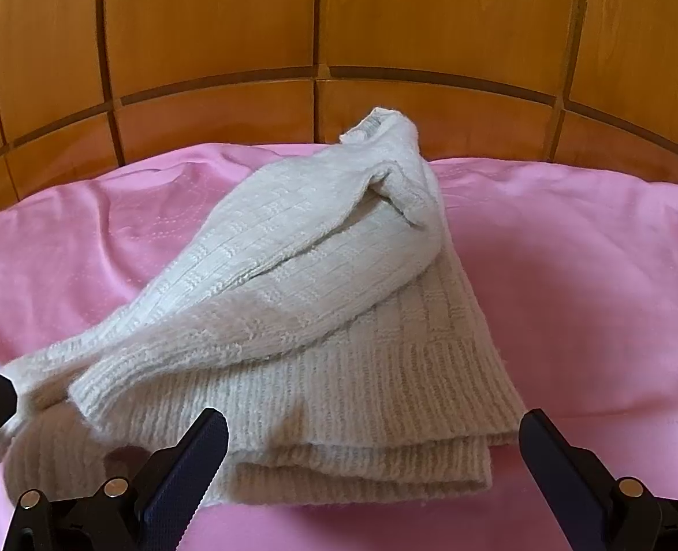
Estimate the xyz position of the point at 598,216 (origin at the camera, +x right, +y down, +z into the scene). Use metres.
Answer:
(0.343, -0.091, 0.387)

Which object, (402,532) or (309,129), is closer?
(402,532)

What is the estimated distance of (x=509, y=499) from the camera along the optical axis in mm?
151

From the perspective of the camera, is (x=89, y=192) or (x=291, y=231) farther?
(x=89, y=192)

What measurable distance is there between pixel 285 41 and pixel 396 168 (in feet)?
0.911

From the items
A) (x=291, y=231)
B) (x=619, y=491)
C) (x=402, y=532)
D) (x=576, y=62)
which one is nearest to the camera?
(x=619, y=491)

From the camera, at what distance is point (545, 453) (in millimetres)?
78

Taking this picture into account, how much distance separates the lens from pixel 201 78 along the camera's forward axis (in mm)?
472

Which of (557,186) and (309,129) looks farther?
(309,129)

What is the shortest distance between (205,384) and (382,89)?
1.525 feet

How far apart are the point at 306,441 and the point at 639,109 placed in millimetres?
711

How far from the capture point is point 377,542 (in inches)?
5.49

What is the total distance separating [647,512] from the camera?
0.041 m

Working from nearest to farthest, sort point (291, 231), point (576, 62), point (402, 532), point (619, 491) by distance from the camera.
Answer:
point (619, 491) < point (402, 532) < point (291, 231) < point (576, 62)

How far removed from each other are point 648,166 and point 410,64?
0.496 meters

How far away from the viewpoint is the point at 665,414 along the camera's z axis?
0.171m

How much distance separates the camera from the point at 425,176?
38.8 centimetres

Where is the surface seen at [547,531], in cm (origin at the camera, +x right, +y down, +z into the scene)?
(11.1, 13.6, 13.1)

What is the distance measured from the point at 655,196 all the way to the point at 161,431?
716 mm

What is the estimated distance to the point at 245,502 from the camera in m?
0.152

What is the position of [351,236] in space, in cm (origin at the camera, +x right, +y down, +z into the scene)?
(1.0, -3.2, 29.3)

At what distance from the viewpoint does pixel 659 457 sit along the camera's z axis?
149 millimetres

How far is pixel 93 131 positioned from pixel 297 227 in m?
0.531
